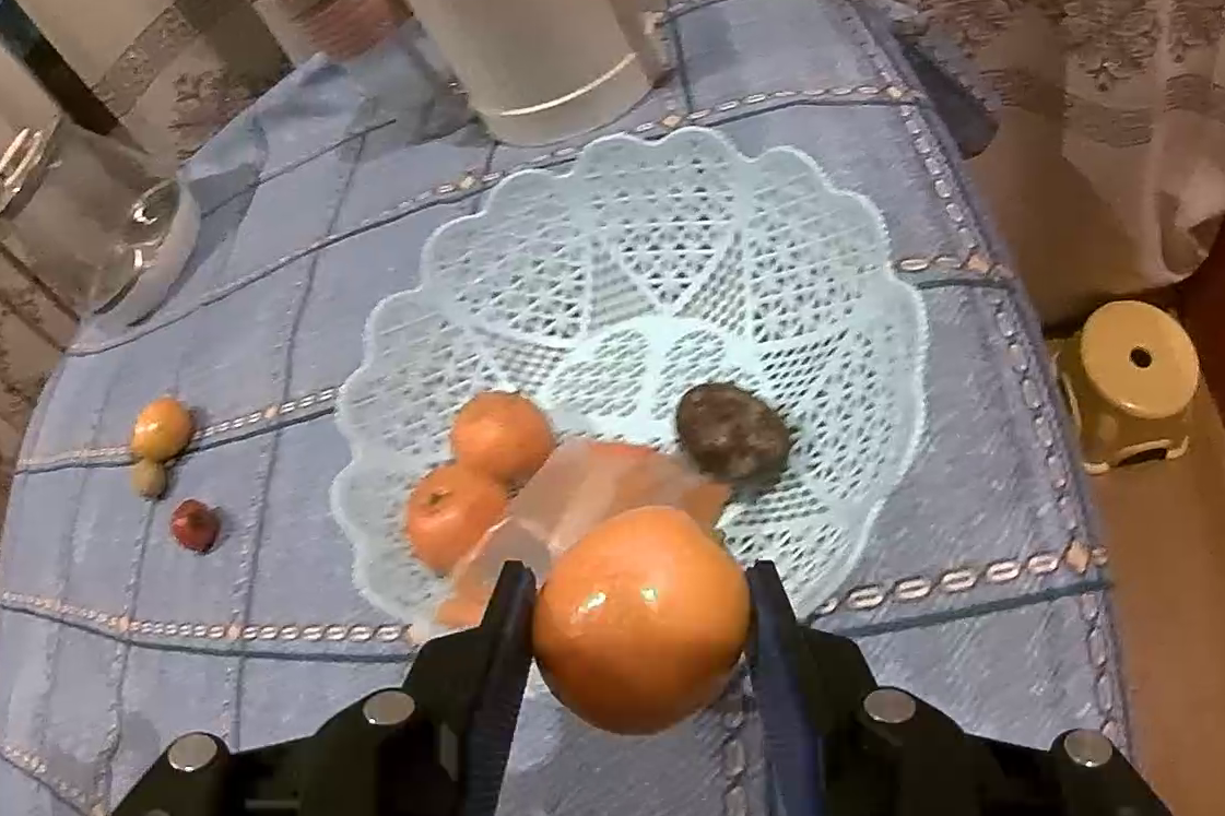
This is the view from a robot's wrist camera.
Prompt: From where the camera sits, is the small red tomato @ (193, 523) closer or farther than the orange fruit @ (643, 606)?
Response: farther

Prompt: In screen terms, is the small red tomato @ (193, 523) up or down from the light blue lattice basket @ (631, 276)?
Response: down

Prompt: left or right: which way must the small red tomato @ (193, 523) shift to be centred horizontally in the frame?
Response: right

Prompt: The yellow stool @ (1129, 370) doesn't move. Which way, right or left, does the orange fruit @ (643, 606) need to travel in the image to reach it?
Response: right

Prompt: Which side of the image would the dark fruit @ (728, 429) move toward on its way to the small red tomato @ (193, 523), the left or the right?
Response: left

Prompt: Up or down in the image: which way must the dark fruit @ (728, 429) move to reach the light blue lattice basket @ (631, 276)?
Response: up

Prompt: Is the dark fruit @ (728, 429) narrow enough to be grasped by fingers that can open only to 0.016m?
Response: nope

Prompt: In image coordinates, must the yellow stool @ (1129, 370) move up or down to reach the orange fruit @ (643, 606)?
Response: down

